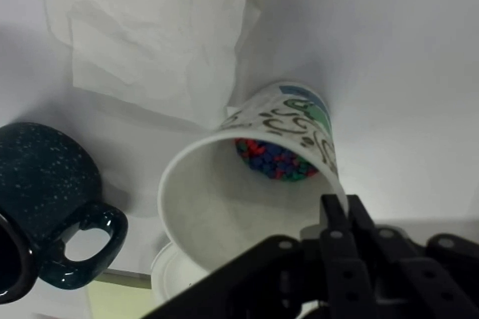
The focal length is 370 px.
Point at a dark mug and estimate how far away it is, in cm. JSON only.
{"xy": [29, 182], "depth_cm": 24.4}
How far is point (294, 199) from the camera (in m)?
0.231
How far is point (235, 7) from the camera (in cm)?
21.2
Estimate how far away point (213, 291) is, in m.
0.097
